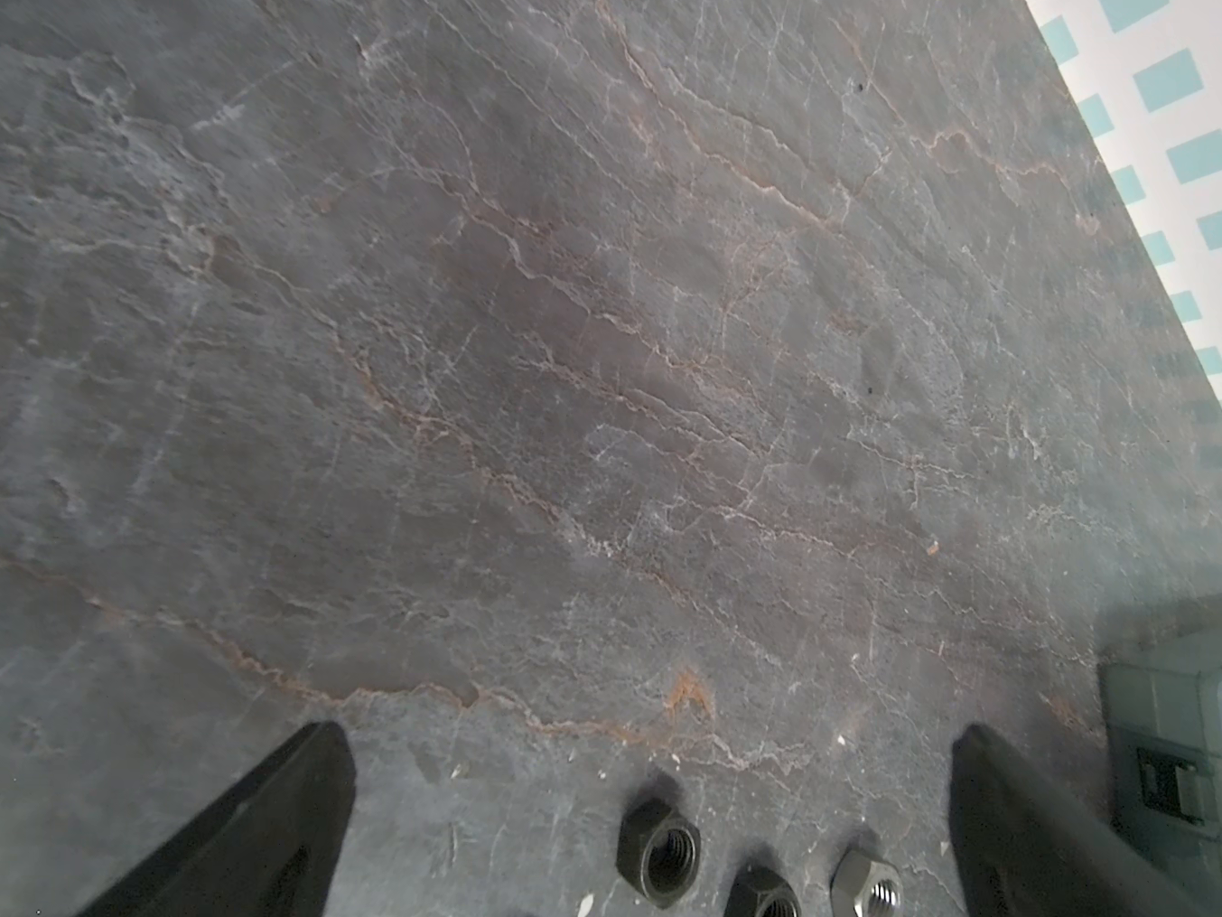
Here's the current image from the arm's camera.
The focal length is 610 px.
**Quick check: width of the black nut located at (658, 838)? Answer in inches.**
1.0 in

**Find the depth of the silver nut located at (869, 884). Answer in inches.**
8.2 in

